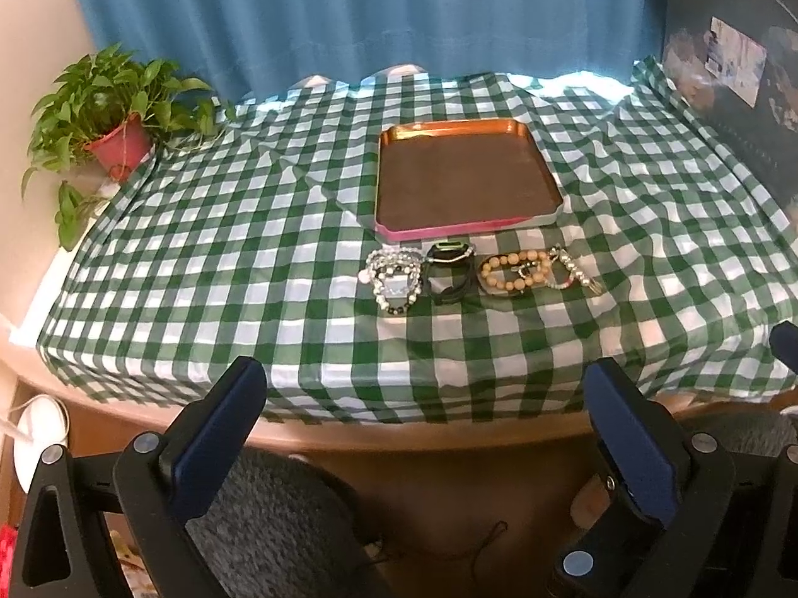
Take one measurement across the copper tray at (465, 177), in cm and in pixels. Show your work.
Real size ≈ 26.1 cm
Edges: (376, 184), (548, 170)
Apparent size = √((548 - 376)² + (184 - 170)²) = 173 px
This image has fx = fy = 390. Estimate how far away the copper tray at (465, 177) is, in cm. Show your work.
Distance = focal length · real size / apparent size = 390 · 26.1 / 173 = 58.8 cm
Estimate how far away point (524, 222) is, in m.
0.479
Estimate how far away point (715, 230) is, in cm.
45.1
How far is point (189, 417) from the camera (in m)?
0.080
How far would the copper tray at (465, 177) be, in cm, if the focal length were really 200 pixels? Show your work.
Distance = focal length · real size / apparent size = 200 · 26.1 / 173 = 30.2 cm
